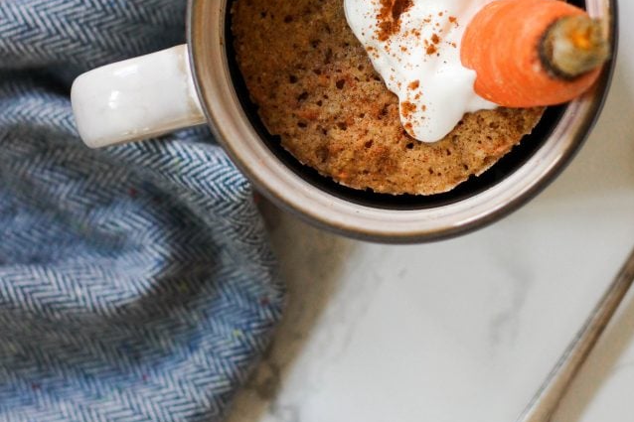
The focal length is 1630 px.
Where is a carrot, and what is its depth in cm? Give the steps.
Position in the image: (533, 51)
Endpoints: (461, 51), (608, 50)
Size in the image = √((608 - 461)² + (51 - 50)²) = 147 px
True size ≈ 2.9 cm
Distance = focal length · true size / size in the image = 1630 · 2.9 / 147 = 32.2 cm
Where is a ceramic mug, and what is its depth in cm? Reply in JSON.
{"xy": [220, 79], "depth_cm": 34.7}
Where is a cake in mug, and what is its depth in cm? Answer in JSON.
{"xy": [393, 18], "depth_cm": 34.7}
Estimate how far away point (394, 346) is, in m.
0.404
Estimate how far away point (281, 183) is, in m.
0.346
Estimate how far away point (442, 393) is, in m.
0.403
